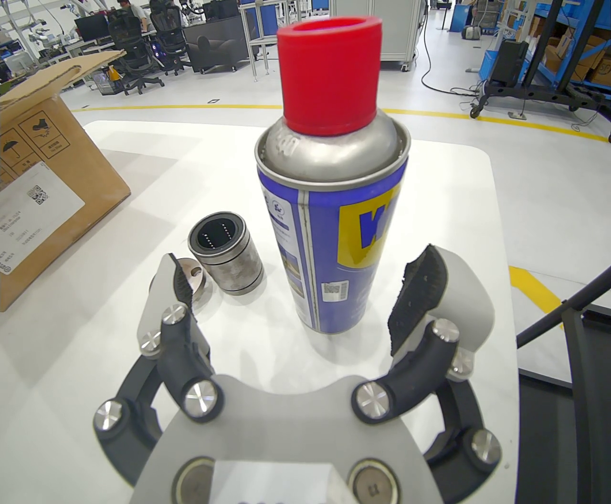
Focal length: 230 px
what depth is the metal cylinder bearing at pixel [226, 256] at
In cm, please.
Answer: 18.3
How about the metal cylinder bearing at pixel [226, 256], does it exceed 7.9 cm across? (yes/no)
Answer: no
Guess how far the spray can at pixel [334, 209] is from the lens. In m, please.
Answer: 0.082
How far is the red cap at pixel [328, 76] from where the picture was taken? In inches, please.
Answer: 2.6
